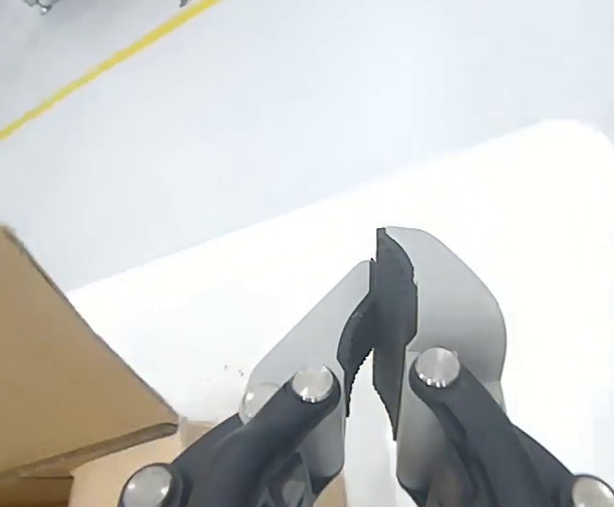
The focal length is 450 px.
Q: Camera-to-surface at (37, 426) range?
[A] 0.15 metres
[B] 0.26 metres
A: [B]
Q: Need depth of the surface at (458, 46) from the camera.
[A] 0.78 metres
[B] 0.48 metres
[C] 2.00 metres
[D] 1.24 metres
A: [D]
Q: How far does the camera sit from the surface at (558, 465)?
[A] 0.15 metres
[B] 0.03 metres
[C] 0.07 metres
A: [C]
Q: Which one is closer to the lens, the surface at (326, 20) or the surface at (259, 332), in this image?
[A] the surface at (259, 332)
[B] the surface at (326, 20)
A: [A]
